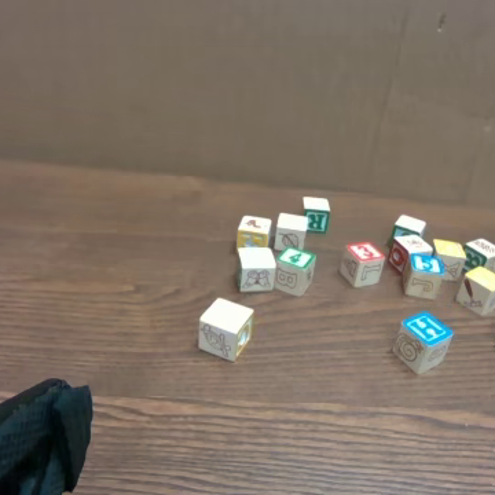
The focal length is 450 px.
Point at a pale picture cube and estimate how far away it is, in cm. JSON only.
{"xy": [422, 341], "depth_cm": 33.0}
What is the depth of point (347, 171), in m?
0.625
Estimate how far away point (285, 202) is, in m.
0.574
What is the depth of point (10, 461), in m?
0.077
